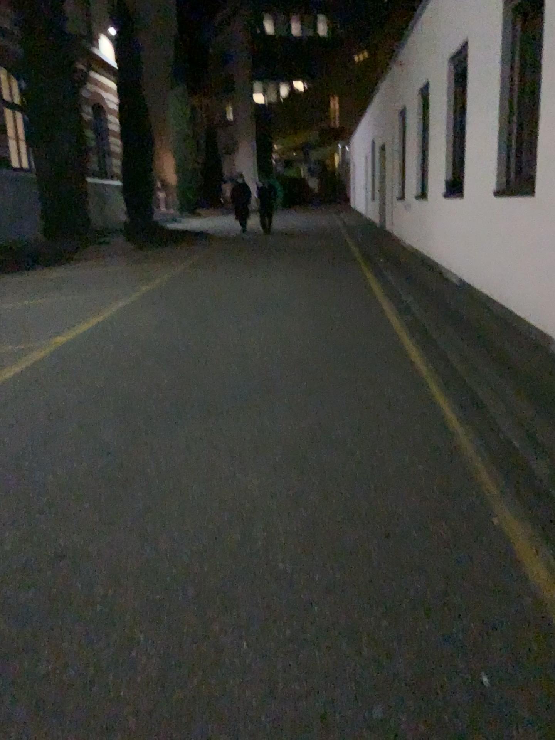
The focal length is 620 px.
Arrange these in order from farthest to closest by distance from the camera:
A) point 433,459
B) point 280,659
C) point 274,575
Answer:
point 433,459 → point 274,575 → point 280,659

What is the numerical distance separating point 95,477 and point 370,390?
6.72ft

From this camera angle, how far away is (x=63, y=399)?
4383 mm

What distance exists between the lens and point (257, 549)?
248 cm

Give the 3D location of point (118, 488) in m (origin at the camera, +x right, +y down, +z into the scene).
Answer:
(-0.77, 0.62, 3.02)

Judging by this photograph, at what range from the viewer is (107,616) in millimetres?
2107

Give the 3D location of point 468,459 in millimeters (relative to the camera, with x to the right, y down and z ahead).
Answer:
(1014, 516, 3258)

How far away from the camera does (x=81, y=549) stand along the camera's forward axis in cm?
251

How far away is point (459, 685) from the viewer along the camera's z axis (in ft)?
5.86

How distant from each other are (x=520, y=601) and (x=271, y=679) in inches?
36.6

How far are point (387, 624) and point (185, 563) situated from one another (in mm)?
808

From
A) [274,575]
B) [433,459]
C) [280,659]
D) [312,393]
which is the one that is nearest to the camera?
[280,659]

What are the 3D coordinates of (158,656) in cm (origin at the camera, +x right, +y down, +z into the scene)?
(-36, 91, 192)

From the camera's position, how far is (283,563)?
239 centimetres

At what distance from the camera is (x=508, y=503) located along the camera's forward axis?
2.81 m

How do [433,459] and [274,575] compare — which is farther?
[433,459]

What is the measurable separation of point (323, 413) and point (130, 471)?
1340mm

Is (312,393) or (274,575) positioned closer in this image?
(274,575)

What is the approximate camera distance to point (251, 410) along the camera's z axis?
13.3 feet

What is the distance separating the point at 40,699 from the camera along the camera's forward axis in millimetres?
1758

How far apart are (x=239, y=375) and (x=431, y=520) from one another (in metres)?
2.38

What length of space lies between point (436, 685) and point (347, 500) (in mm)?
1129
